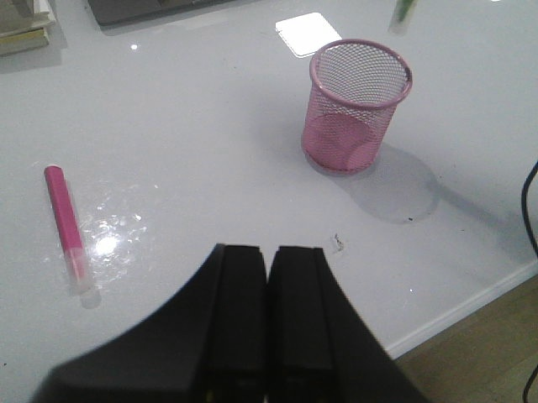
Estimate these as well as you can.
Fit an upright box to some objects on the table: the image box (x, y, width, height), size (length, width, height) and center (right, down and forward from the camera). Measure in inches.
1. pink marker: [44, 165, 50, 130], [4.8, 0.6, 0.6], [-6.9, 0.8, 14.2] in
2. pink mesh pen holder: [302, 39, 110, 135], [3.3, 3.3, 4.0], [3.0, -3.4, 15.5] in

